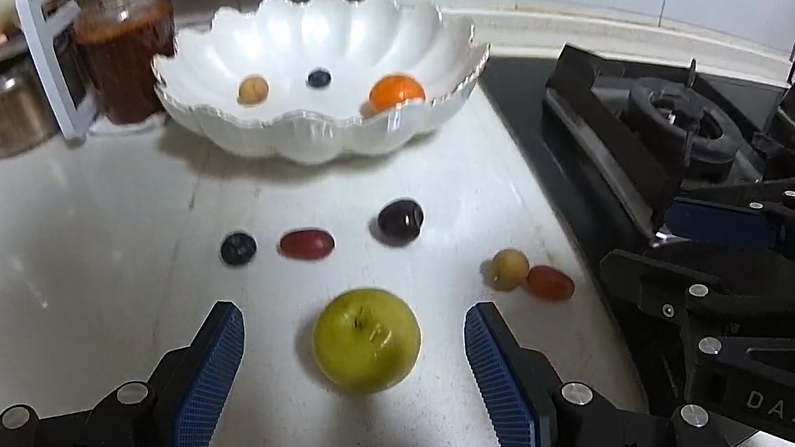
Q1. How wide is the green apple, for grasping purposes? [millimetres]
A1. 46

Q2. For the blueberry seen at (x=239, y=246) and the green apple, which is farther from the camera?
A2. blueberry

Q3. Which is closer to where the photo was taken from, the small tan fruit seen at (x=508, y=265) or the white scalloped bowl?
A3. small tan fruit

